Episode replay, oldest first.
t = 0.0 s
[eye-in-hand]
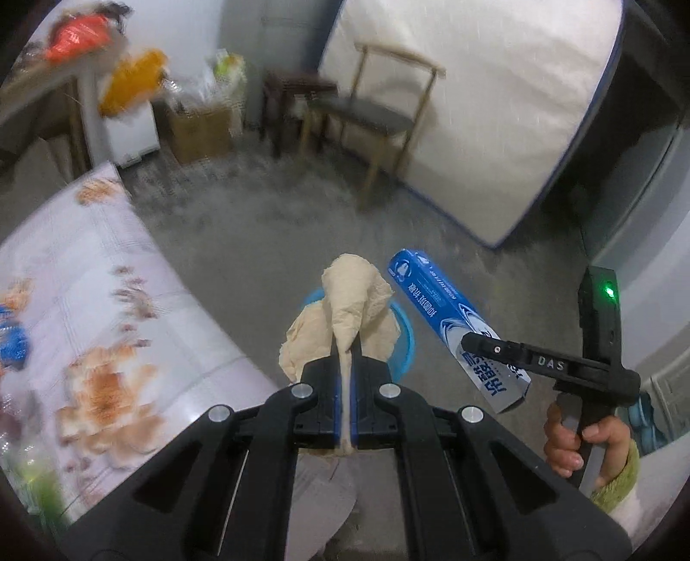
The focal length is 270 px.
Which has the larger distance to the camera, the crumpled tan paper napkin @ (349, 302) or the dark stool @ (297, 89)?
the dark stool
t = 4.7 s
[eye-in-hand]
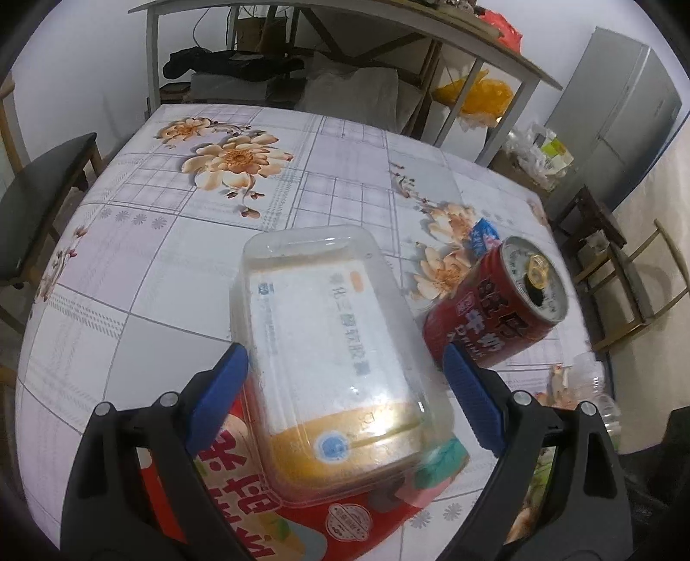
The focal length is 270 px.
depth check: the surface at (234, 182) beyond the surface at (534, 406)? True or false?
true
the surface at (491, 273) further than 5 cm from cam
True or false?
true
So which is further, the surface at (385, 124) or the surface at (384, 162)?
the surface at (385, 124)
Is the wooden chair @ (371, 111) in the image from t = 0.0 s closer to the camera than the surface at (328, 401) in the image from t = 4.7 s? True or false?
false
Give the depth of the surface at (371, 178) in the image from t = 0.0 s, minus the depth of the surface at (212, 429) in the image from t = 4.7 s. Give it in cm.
94.2 cm
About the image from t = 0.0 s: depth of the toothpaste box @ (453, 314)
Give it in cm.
24.0 cm
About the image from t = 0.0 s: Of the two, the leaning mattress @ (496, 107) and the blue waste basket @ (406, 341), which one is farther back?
the leaning mattress
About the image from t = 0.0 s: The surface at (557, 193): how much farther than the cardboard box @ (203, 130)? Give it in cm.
125.5 cm
